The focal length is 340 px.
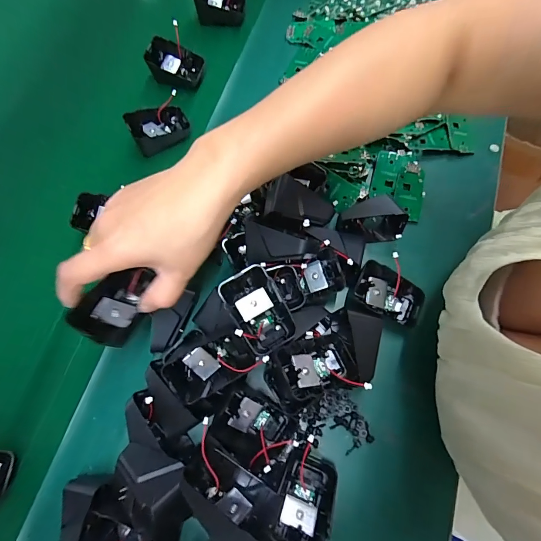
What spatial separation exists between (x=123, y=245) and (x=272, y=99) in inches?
5.23

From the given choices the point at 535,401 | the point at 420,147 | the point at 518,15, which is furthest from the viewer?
the point at 420,147

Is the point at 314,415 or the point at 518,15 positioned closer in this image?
the point at 518,15

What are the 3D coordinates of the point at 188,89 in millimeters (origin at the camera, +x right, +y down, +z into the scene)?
(-108, -239, 447)

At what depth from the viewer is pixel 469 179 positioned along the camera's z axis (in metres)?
0.382

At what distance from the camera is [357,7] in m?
0.444

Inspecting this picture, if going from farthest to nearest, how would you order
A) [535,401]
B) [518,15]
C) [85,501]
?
[85,501] → [518,15] → [535,401]

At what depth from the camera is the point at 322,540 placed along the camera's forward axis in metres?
0.258

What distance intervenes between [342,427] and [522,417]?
0.166 m

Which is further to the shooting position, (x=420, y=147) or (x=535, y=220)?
(x=420, y=147)

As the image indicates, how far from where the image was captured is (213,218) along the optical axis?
0.215 meters

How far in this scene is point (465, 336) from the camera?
223 millimetres

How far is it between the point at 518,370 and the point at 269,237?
0.642 ft

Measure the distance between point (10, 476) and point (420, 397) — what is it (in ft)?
1.261

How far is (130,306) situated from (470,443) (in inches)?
10.16

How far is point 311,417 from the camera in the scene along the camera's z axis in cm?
30.9

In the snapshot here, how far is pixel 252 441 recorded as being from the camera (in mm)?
291

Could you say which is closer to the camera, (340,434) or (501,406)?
(501,406)

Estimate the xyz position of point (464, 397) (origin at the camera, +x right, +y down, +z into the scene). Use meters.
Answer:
(0.126, 0.082, 0.218)

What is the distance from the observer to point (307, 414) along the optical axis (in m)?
0.310

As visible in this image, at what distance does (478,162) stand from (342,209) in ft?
0.569

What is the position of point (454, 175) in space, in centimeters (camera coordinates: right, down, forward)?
(21.0, -10.9, 38.6)

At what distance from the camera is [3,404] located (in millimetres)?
1341
